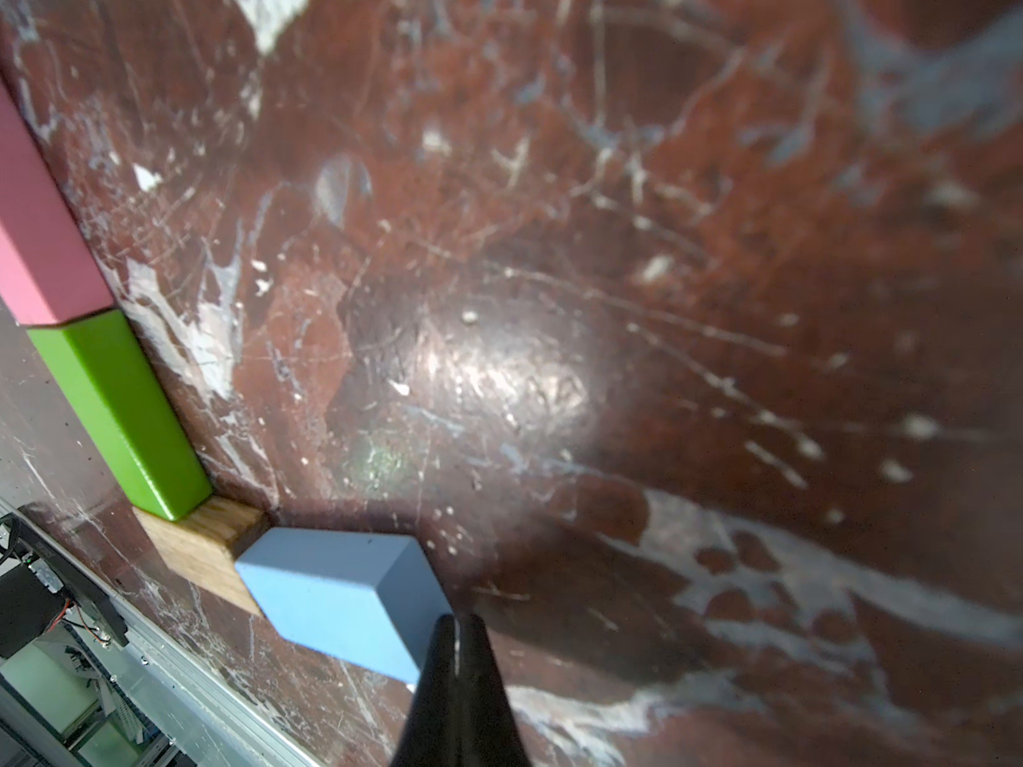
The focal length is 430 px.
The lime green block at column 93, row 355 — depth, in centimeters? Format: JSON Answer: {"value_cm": 11.4}
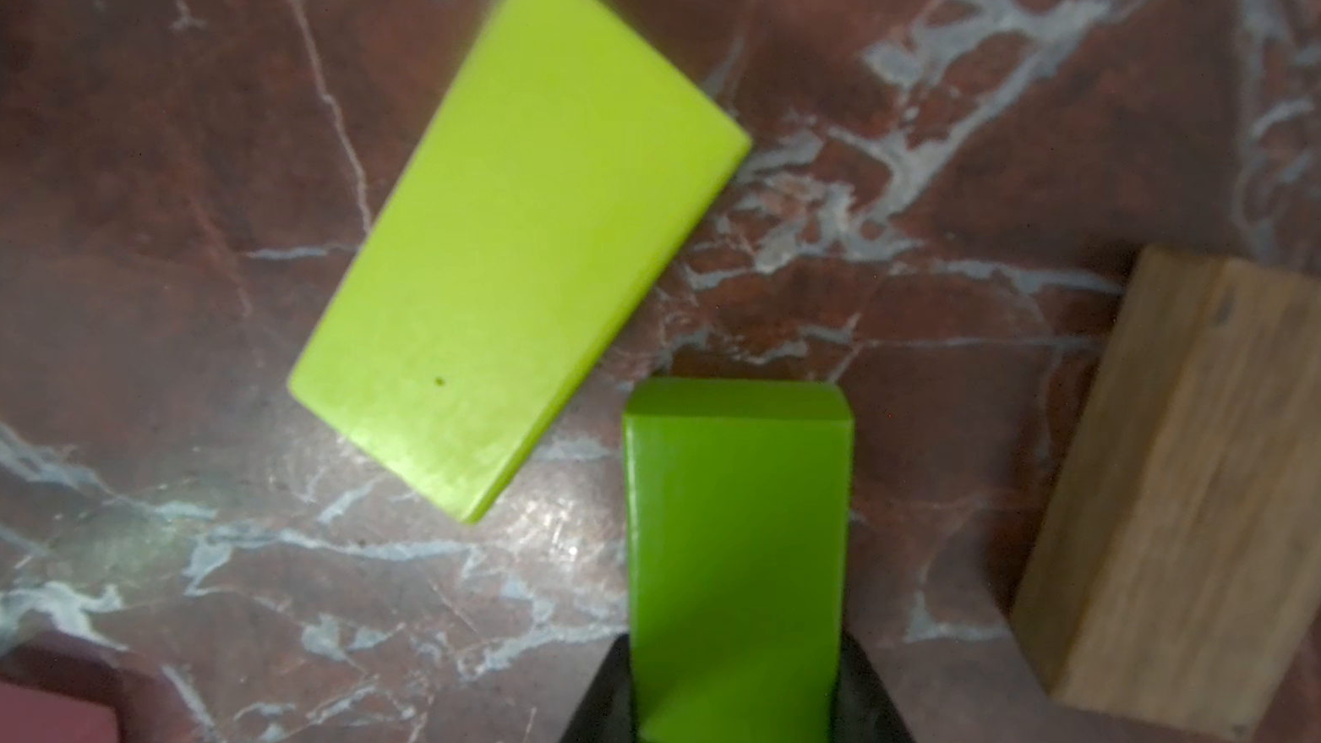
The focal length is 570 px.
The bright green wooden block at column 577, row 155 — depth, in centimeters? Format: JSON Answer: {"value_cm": 6.5}
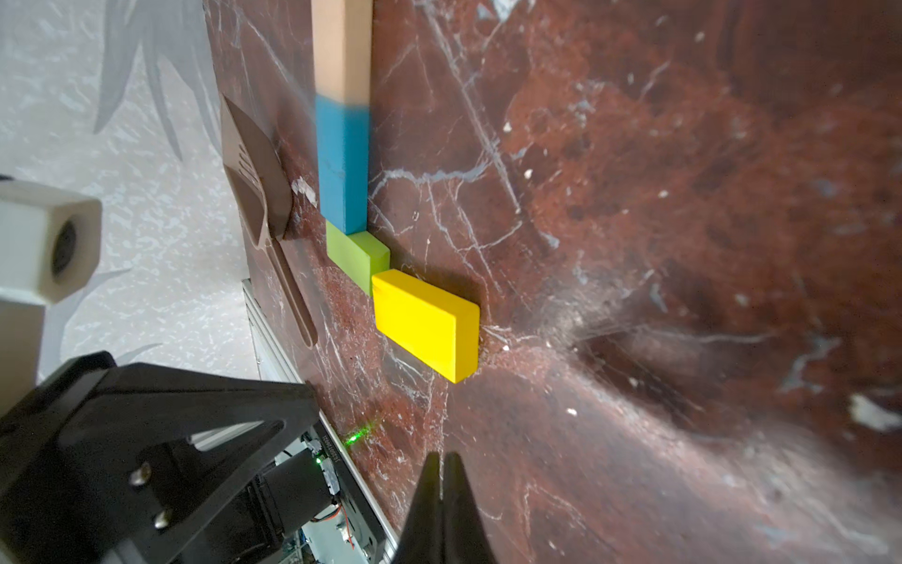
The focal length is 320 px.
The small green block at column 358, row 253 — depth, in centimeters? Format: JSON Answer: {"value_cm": 16.9}
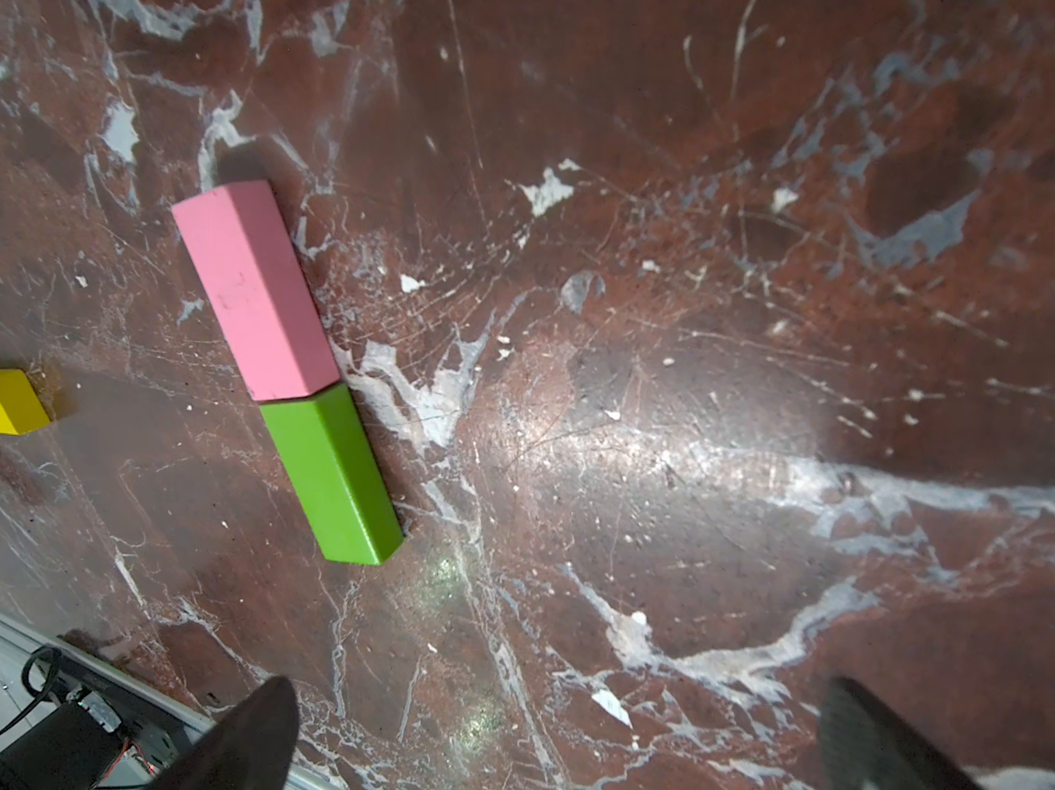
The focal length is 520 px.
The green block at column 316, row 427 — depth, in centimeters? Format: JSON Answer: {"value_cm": 17.0}
